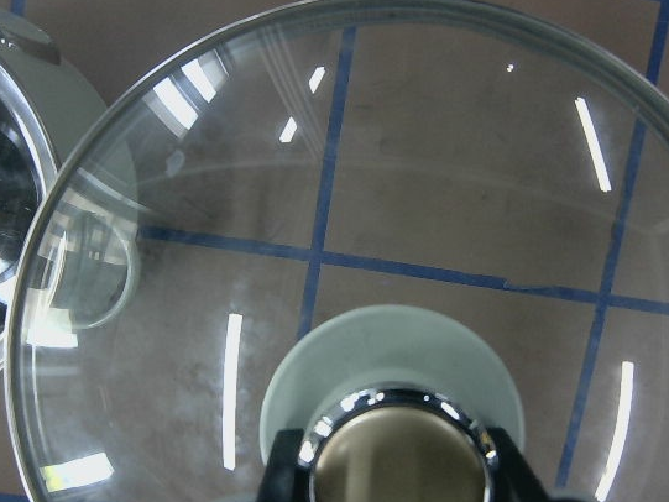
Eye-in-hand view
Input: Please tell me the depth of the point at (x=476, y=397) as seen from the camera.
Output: approx. 15.1 centimeters
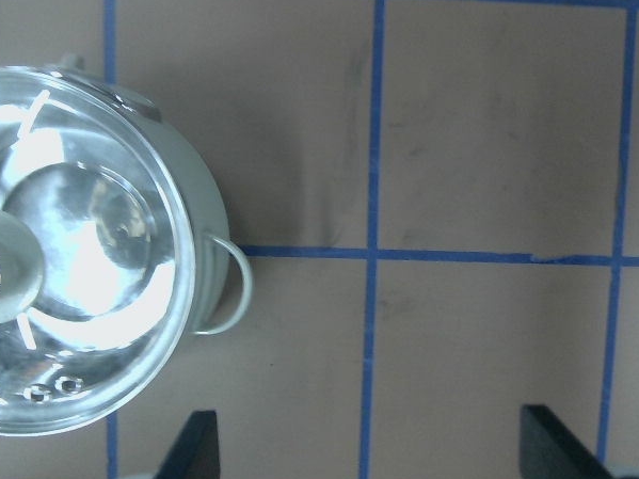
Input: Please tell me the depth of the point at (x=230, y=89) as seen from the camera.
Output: approx. 44.7 centimeters
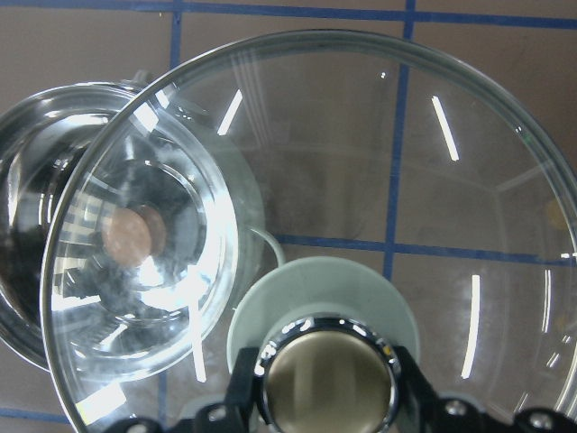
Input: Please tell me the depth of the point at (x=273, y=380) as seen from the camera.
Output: approx. 12.9 centimeters
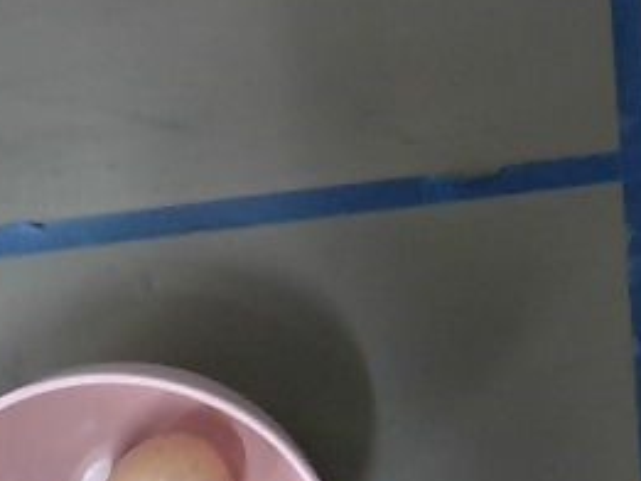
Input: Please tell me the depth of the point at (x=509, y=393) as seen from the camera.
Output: approx. 37.1 centimeters
